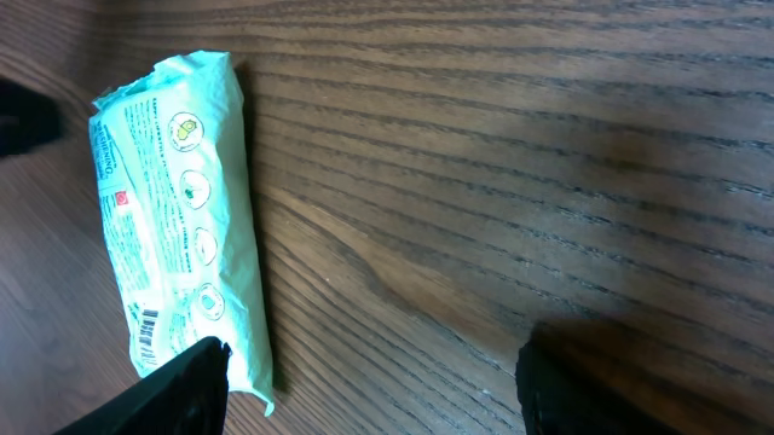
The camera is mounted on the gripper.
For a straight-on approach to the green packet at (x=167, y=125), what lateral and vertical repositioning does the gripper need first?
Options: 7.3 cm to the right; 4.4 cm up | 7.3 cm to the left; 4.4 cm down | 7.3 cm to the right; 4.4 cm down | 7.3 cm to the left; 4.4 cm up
7.3 cm to the left; 4.4 cm up

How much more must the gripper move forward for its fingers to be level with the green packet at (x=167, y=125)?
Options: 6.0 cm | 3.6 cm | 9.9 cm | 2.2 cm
6.0 cm

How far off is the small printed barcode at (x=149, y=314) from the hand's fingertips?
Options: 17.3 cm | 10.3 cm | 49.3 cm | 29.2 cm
10.3 cm

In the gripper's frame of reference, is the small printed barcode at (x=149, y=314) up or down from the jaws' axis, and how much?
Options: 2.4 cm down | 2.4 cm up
2.4 cm down

